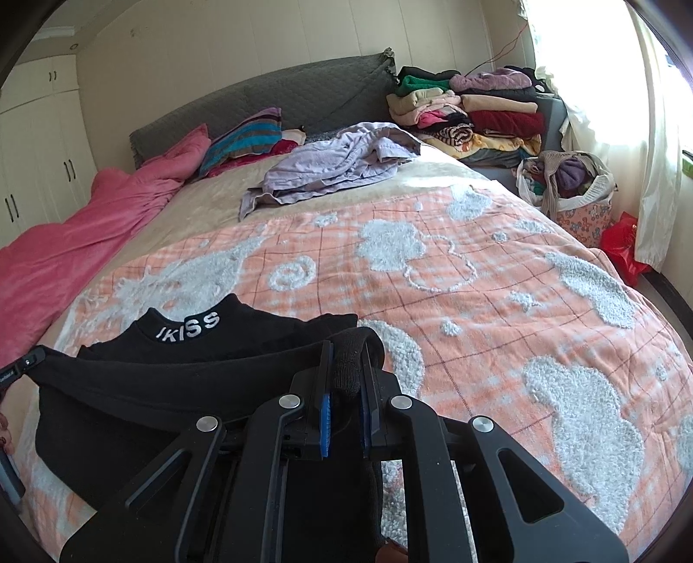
I need to know if the point at x=349, y=204 is closer than 220 mm to the camera. (Y/N) Answer: N.
The point at x=390, y=64: more than 800 mm from the lens or not? (Y/N) Answer: Y.
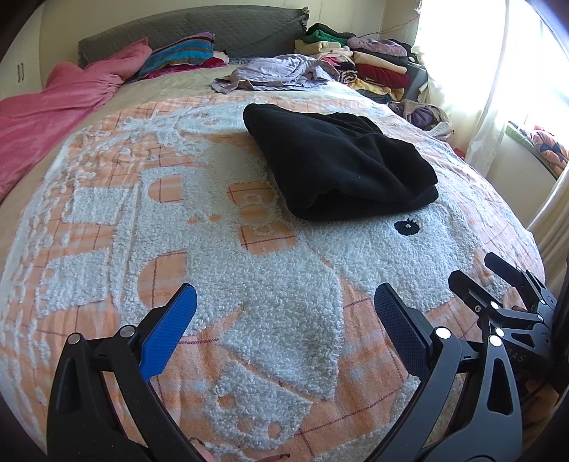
I need to know if the point at x=214, y=148 is closer than 390 mm to the camera. (Y/N) Answer: Y.
The point at x=159, y=63: more than 700 mm from the lens or not? (Y/N) Answer: Y.
